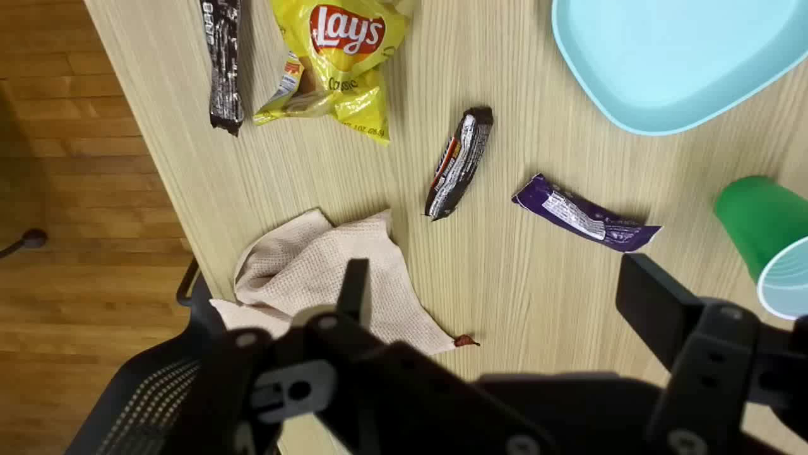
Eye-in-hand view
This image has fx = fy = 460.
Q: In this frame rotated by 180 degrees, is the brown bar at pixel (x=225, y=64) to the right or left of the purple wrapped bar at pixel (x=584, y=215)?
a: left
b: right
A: b
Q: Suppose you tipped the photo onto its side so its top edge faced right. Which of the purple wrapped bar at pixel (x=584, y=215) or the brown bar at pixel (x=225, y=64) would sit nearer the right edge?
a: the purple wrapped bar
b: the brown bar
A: b
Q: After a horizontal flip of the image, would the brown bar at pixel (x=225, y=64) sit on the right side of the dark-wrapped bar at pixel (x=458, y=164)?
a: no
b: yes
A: b
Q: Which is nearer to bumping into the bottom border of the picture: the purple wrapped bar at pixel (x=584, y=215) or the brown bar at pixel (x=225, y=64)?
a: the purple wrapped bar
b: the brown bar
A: a
